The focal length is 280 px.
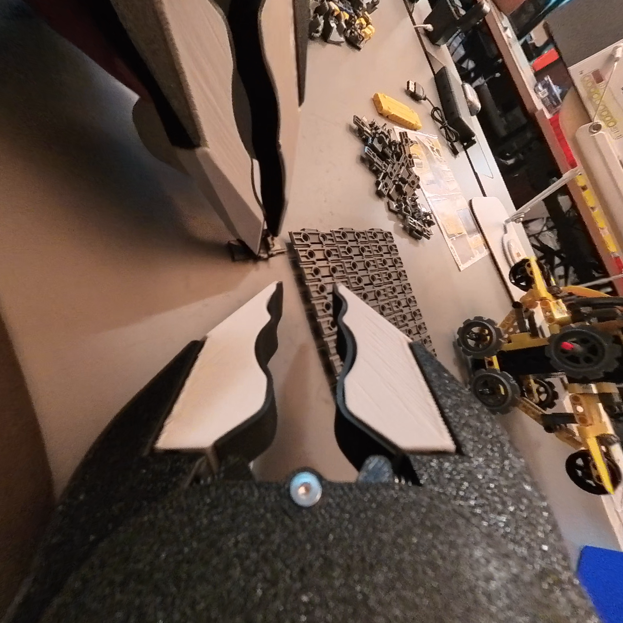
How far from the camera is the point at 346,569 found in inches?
1.66

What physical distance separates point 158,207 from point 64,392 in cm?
9.1

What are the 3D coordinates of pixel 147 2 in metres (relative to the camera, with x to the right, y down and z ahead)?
(-0.043, -0.081, 0.073)

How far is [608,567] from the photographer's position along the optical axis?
0.912 feet

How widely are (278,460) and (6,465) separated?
9.7 centimetres

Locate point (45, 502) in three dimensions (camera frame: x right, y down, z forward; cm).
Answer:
(-8.6, 6.2, 8.9)

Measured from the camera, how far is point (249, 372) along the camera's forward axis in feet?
0.270

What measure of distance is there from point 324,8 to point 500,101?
5.969 feet

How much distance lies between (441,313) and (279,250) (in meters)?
0.186

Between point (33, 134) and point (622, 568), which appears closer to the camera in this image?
point (33, 134)

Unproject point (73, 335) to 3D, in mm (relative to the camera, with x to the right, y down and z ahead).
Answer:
(-91, 9, 106)

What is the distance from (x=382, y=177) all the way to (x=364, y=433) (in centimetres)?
26.8

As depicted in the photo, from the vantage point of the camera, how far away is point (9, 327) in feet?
0.317

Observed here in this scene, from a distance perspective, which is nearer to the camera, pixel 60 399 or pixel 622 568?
pixel 60 399

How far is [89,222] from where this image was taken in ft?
0.393

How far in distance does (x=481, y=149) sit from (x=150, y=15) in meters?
0.661

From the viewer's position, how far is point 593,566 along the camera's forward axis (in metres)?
0.284

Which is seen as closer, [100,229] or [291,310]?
[100,229]

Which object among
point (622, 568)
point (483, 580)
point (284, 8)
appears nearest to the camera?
point (483, 580)

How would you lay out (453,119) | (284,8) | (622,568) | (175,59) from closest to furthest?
(175,59), (284,8), (622,568), (453,119)

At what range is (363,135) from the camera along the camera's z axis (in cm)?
27.8

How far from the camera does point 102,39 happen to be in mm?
99

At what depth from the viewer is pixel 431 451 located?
0.205 ft
